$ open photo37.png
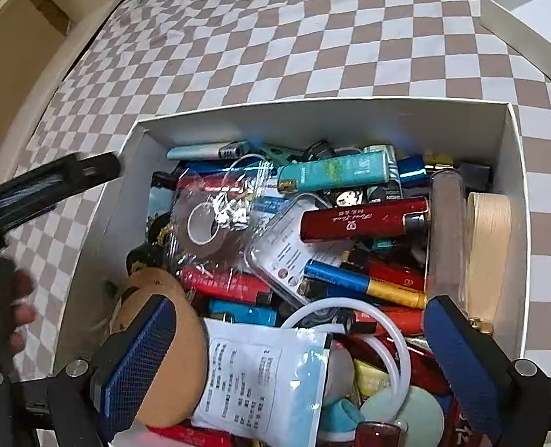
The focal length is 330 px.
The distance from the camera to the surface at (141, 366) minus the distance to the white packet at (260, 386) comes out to -7.3 centimeters.
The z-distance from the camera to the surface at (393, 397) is 14.8 centimeters.
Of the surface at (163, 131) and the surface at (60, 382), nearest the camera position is the surface at (60, 382).
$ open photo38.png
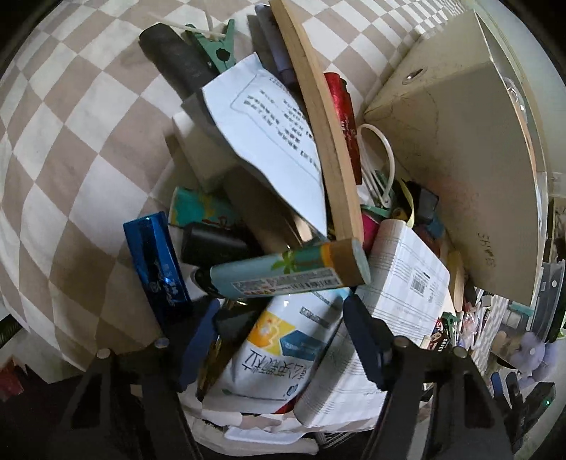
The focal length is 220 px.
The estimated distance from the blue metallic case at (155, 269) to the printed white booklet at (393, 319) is 14.2 centimeters.
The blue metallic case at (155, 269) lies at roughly 9.3 centimeters from the camera.
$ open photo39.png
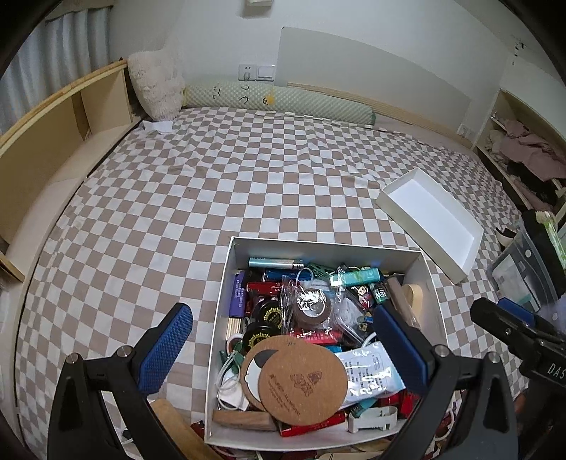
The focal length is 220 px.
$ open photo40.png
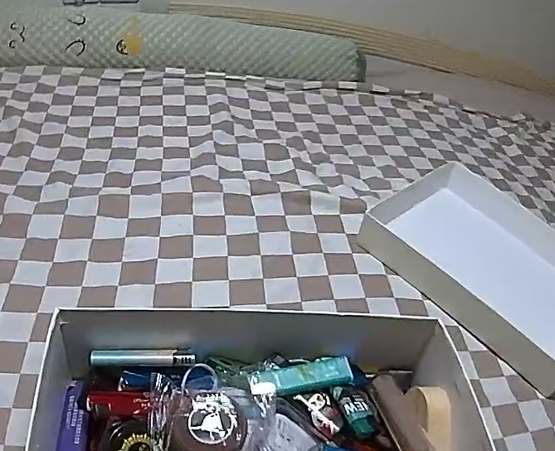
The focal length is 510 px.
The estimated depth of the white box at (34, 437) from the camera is 26.6 centimeters.
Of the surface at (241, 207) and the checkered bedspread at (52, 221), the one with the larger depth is the surface at (241, 207).
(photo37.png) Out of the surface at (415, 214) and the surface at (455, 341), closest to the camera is the surface at (455, 341).
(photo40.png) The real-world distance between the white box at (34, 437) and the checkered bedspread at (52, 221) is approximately 35.7 centimeters.
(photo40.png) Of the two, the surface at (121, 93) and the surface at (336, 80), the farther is the surface at (336, 80).
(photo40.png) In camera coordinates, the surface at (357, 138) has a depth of 91.1 centimeters.
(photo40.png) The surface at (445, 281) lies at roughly 57.4 centimeters from the camera.
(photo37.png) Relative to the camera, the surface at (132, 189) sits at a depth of 29.4 centimeters.
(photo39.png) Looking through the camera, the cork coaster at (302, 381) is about 19.9 centimeters away.
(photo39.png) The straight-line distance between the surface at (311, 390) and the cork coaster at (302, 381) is 1.5 centimeters.
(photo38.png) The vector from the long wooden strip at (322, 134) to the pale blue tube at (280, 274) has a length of 6.3 centimeters.
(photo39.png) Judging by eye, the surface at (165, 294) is 33.5 centimeters from the camera.
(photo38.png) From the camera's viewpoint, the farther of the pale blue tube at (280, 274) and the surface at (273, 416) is the surface at (273, 416).
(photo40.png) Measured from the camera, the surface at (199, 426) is 30.4 centimeters away.
